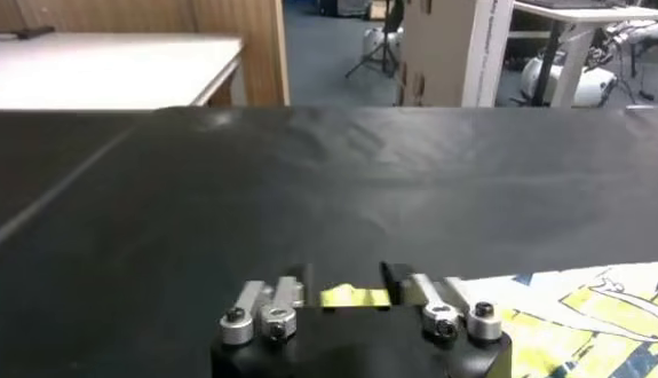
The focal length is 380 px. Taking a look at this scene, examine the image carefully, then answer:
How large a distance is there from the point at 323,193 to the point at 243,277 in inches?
4.80

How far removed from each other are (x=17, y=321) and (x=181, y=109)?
0.37 m

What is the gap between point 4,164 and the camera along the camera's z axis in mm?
448

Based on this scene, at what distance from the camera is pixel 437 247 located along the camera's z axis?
301mm

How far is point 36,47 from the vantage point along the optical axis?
1028 mm

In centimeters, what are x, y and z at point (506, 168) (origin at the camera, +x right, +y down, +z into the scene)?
(18.7, -2.1, 39.2)

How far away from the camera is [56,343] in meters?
0.25

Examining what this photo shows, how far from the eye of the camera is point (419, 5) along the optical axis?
139.9 cm

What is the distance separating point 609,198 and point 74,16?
142.8 centimetres

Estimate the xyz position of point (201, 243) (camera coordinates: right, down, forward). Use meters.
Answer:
(-0.107, 0.046, 0.320)

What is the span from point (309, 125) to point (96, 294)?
1.009ft

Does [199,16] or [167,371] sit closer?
[167,371]

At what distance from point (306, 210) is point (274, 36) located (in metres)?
0.78

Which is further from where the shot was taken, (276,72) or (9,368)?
(276,72)

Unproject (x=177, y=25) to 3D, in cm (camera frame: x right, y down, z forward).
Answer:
(-47.8, -51.5, 118.1)

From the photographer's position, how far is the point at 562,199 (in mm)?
344

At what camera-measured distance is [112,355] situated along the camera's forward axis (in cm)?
23.7

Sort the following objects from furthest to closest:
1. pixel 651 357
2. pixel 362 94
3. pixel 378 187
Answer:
1. pixel 362 94
2. pixel 378 187
3. pixel 651 357

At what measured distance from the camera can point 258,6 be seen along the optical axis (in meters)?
0.99

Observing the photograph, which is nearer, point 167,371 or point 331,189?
point 167,371

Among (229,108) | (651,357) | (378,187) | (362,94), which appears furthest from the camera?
(362,94)

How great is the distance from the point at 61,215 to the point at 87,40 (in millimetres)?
965

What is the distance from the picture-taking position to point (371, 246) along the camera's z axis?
30.6 cm
